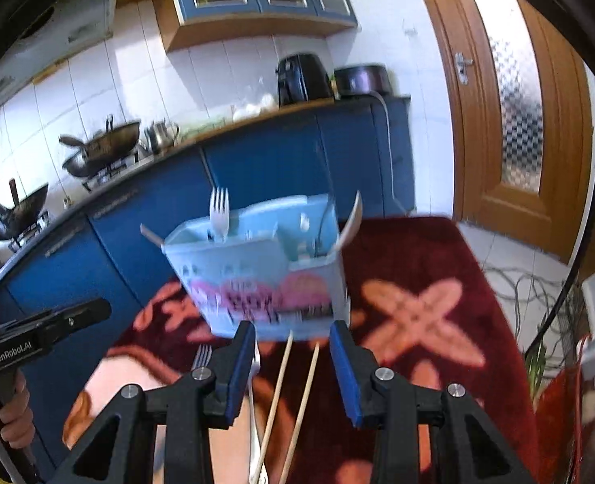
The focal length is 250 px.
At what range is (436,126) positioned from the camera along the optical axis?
3.889 ft

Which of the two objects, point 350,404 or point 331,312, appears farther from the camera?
point 331,312

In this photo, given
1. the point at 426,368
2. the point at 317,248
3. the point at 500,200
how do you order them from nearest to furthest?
the point at 426,368 < the point at 317,248 < the point at 500,200

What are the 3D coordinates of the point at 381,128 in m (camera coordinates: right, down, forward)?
(0.434, -0.594, 1.147)

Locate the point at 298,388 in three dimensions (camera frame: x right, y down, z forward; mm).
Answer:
(1, 142, 212)

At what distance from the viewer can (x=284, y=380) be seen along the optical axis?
0.224 metres

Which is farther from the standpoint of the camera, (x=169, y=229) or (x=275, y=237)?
(x=169, y=229)

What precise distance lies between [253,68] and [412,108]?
3.123 feet

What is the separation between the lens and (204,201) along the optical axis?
71.2cm

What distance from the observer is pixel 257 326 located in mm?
279

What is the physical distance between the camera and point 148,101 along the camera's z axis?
872 millimetres

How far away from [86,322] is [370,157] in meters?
1.237

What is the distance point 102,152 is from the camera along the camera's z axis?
56.7 cm

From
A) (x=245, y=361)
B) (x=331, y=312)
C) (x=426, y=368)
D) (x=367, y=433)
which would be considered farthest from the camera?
(x=331, y=312)

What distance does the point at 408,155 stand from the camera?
1.372m

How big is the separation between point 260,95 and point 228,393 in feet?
3.876

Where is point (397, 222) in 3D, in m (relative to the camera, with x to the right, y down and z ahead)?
(0.192, -0.041, 0.450)

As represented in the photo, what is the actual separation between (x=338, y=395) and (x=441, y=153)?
1506 mm

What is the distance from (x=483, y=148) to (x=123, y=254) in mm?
1675

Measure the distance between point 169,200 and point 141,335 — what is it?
0.433 metres

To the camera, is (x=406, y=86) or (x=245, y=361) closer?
(x=245, y=361)

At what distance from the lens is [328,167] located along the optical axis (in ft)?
3.248

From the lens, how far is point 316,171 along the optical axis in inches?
37.74
